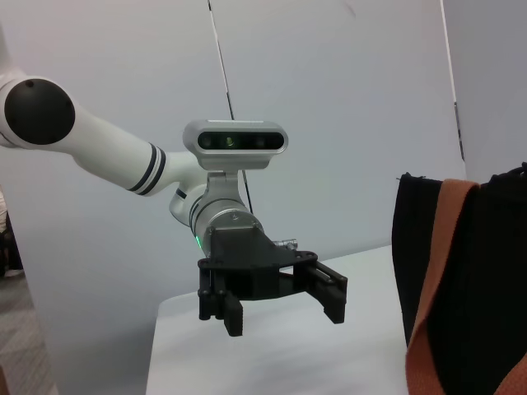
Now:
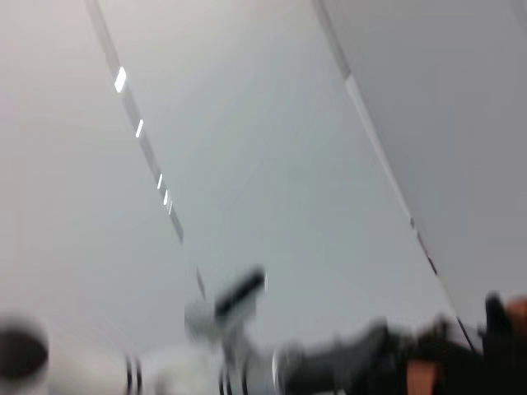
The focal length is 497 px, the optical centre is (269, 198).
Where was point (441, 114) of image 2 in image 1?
out of view
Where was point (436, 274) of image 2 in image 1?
[457, 152]
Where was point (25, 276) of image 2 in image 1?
[60, 64]
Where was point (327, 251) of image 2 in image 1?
[357, 107]
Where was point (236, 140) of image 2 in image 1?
out of view
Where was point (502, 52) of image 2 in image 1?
out of view
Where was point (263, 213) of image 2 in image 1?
[303, 54]
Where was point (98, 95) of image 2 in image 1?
out of view
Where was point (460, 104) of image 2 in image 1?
out of view
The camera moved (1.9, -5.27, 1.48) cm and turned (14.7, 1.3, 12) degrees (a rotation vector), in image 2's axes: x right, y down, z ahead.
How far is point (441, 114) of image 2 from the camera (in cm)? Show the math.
Match in image 1: out of view, so can't triangulate
Depth ≈ 80.6 cm
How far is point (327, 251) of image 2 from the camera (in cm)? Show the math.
Match in image 1: (357, 107)
Lens distortion: small
Corrected for the turn = (357, 107) rotated by (-14.7, -1.3, -12) degrees = (337, 220)
Disparity in y = 220 − 251 = -31 px
Pixels from centre = 220 − 198 = 22 px
Depth = (focal length × move down − pixels from centre × move ahead) / disparity = (497 × (-5.27) − 22 × 1.48) / (-31) = (-2619.19 − 32.56) / (-31) = -2651.75 / (-31) = 85.5 cm
